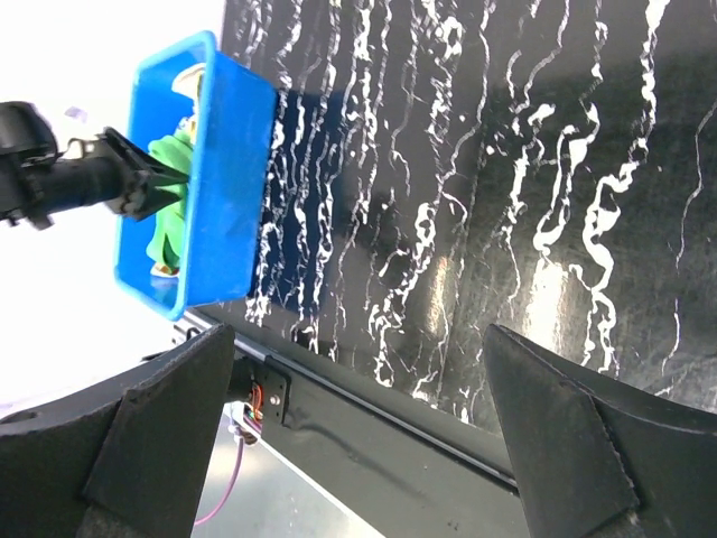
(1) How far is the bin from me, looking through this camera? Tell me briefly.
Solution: The bin has a depth from the camera of 24.0 inches.
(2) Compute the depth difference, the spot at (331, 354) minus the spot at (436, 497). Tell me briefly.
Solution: The extra depth of the spot at (331, 354) over the spot at (436, 497) is 4.9 inches.
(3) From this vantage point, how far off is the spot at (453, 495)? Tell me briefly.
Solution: The camera is separated from the spot at (453, 495) by 16.4 inches.
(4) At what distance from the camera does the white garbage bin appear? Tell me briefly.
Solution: This image doesn't seem to have a white garbage bin in it.
